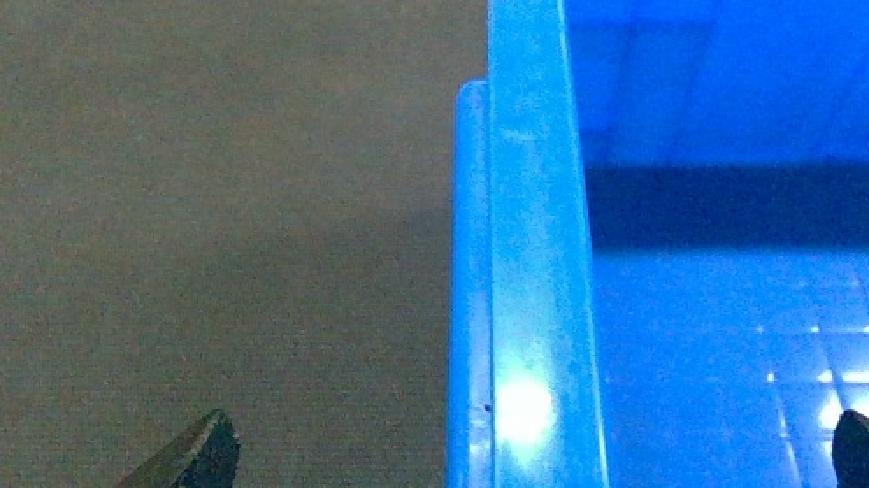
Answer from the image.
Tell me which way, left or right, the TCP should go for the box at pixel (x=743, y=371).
right
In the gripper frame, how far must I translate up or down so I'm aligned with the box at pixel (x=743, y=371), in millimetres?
100 mm down
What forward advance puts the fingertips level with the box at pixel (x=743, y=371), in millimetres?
144 mm
